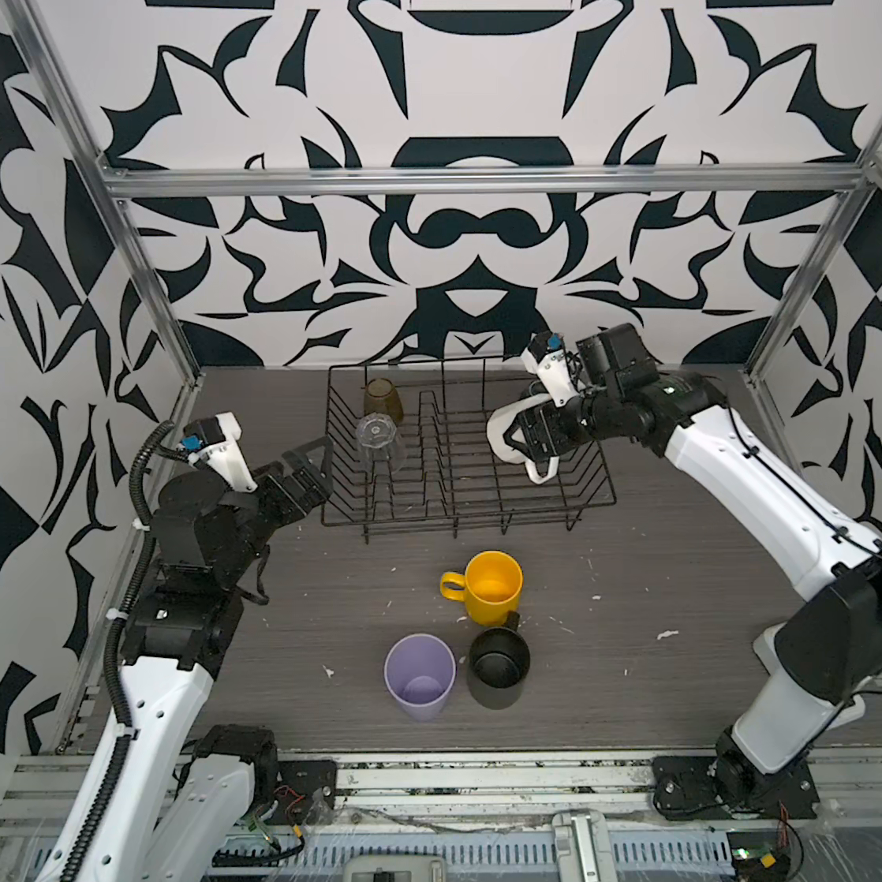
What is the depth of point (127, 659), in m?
0.491
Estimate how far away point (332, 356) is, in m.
1.257
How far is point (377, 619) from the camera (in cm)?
90.3
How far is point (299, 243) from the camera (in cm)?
105.8
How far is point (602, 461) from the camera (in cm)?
95.1
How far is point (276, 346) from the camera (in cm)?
123.8
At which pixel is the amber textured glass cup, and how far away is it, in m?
(381, 398), 1.058 m
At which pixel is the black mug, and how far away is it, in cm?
(499, 659), 85.4 cm
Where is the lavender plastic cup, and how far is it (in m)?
(420, 668), 0.735 m
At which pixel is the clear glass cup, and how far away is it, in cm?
(378, 434), 98.5 cm
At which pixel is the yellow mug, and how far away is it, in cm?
(490, 585), 91.8 cm
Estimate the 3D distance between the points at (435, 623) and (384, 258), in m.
0.639
